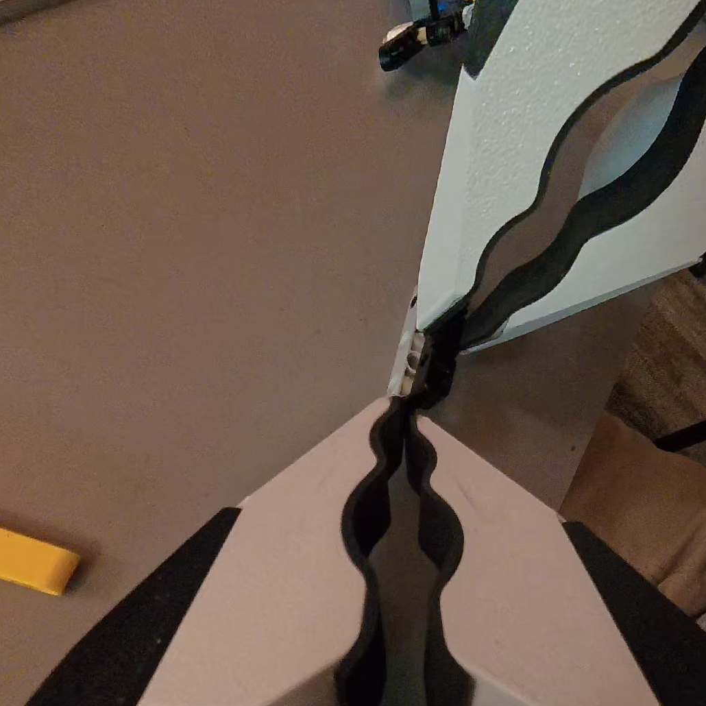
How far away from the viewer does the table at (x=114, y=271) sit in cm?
14.9 centimeters
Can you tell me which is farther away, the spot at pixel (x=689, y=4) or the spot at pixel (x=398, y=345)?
The spot at pixel (x=398, y=345)
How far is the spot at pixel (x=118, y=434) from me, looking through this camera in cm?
13.0 centimeters
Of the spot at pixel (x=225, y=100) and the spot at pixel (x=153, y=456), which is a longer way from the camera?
The spot at pixel (x=225, y=100)
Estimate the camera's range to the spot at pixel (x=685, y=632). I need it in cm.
6.4 centimeters
